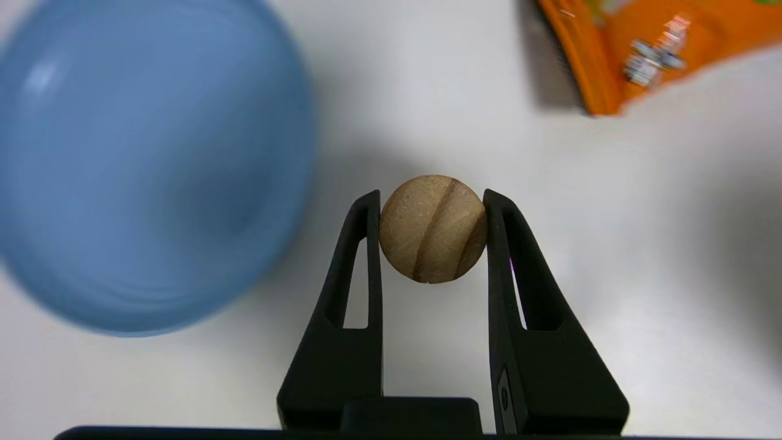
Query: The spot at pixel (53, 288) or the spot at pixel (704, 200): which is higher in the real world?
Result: the spot at pixel (53, 288)
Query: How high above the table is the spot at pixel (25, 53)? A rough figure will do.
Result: 1 in
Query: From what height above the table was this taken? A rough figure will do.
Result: 8 in
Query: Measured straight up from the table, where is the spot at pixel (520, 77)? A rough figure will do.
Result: 0 in
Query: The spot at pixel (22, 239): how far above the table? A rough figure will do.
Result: 1 in
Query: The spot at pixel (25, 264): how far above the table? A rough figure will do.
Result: 1 in
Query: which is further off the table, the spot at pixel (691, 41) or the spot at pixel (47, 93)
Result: the spot at pixel (691, 41)
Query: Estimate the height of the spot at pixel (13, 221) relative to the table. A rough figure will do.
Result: 1 in
